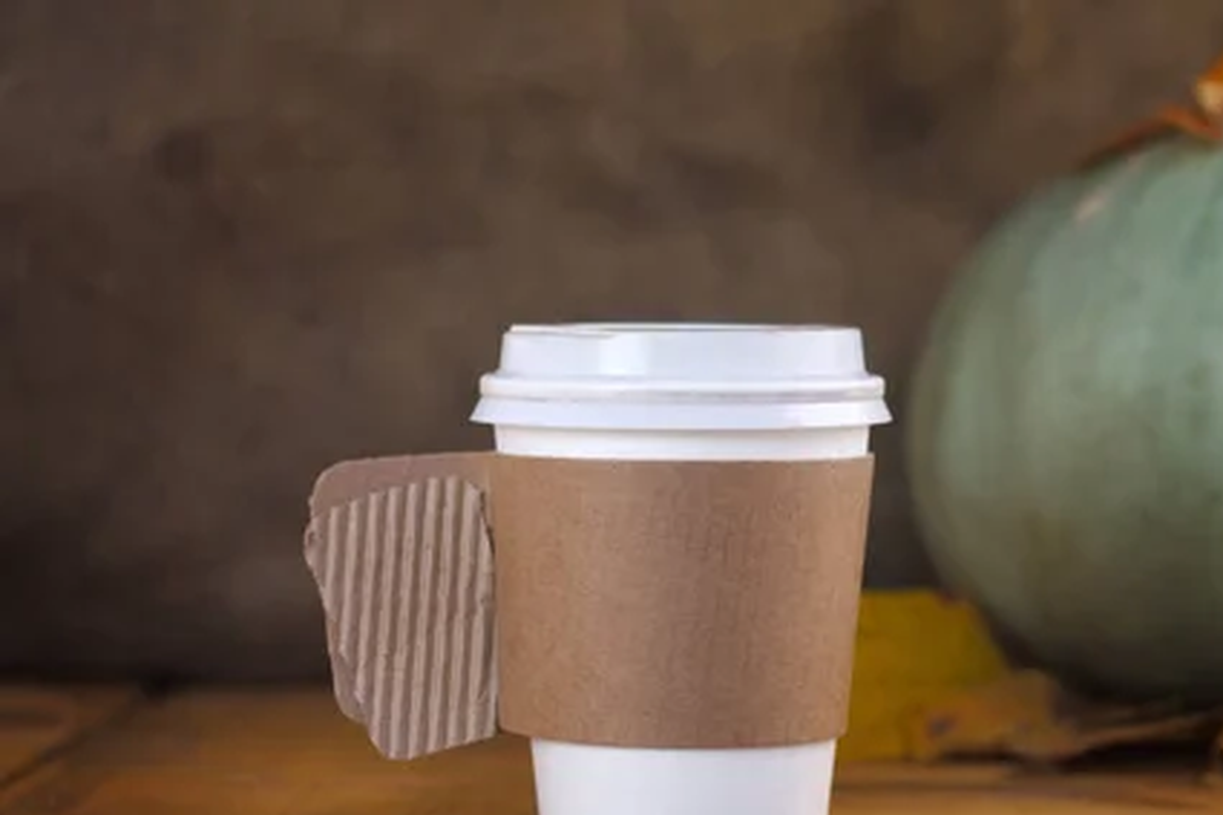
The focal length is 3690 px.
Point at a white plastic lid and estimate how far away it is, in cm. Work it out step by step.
Position in the image: (680, 378)
Opposite edges: (482, 378), (879, 378)
Span in the image = 879 - 482 = 397 px
Physical span ~ 8.0 cm
Depth = focal length * physical span / span in the image = 3690 * 8.0 / 397 = 74.4 cm
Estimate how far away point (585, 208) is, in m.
1.006
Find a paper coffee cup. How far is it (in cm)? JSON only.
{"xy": [683, 424], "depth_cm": 74.3}
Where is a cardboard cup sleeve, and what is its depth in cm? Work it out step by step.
Position in the image: (588, 597)
Opposite edges: (323, 597), (853, 603)
Span in the image = sqrt((853 - 323)**2 + (603 - 597)**2) = 530 px
Physical span ~ 10.9 cm
Depth = focal length * physical span / span in the image = 3690 * 10.9 / 530 = 75.9 cm
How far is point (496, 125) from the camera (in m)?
1.002
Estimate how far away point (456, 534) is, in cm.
77.6
